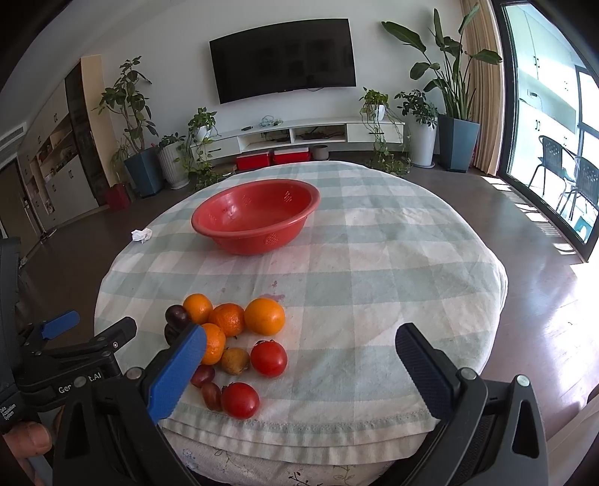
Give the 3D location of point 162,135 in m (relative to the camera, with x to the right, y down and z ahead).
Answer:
(-1.590, -1.444, 2.023)

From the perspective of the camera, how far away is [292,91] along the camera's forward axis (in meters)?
1.81

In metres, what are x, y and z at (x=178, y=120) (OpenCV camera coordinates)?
(-1.346, -1.547, 1.936)

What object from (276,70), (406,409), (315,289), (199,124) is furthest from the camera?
(199,124)

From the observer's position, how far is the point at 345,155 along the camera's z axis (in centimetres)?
215.4

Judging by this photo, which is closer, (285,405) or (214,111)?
(285,405)

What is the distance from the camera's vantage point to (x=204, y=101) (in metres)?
1.83

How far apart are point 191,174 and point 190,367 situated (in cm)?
259.2

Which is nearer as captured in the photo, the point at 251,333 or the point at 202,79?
the point at 251,333

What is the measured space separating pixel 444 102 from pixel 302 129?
145.3 centimetres

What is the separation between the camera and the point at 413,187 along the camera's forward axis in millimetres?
461

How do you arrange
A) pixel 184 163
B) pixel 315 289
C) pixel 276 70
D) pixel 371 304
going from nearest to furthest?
1. pixel 371 304
2. pixel 315 289
3. pixel 276 70
4. pixel 184 163

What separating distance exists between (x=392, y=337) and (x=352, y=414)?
0.284 feet

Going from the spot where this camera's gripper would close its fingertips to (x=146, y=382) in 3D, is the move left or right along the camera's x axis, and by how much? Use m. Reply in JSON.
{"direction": "left", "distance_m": 0.054}

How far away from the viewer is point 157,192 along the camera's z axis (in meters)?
2.24

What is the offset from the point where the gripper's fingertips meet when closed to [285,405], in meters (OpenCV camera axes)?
(-0.013, 0.085, 0.034)

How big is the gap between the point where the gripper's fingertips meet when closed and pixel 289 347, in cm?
9.7

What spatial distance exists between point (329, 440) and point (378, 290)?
17.1cm

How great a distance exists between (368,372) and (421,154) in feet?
7.14

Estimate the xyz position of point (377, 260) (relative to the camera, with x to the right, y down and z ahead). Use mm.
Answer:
(102, 0, 290)

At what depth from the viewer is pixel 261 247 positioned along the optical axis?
29.3 centimetres

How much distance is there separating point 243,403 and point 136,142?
298.2 cm

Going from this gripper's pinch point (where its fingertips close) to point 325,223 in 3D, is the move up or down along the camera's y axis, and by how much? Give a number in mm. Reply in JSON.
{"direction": "up", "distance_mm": 96}

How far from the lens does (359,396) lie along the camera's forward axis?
164 millimetres

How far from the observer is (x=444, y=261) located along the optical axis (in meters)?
0.27

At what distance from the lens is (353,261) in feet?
0.97
